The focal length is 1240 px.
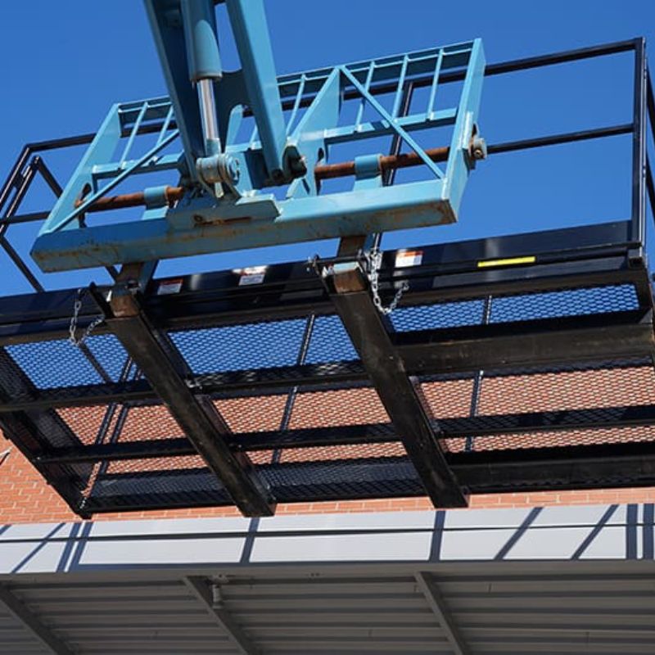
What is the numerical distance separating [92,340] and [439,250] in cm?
240

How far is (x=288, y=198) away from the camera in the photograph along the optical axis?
707 cm

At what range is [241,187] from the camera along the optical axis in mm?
6906

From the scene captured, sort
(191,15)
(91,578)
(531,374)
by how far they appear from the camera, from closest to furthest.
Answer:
(191,15)
(531,374)
(91,578)

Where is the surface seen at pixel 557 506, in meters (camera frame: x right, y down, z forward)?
(1.82, 1.42, 9.82)

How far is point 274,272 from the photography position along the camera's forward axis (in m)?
7.54

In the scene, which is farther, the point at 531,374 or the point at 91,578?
the point at 91,578

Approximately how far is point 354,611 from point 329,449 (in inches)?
91.2

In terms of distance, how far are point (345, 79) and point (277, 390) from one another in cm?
218

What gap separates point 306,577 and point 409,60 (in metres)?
4.29

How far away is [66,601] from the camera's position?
11258 mm

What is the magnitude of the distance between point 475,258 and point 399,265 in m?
0.44

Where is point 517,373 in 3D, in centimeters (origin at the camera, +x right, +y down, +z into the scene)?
(128, 31, 831)

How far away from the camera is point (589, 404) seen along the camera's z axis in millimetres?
8039

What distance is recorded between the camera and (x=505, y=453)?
8.27 meters

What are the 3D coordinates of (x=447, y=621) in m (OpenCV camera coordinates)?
(0.97, 2.39, 10.08)

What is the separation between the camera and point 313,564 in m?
9.77

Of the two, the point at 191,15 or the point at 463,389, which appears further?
the point at 463,389

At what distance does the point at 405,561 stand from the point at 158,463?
2.02 meters

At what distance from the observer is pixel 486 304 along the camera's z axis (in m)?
7.20

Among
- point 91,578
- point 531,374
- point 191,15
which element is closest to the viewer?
point 191,15

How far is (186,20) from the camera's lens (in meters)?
6.61

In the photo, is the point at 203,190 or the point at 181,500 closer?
the point at 203,190
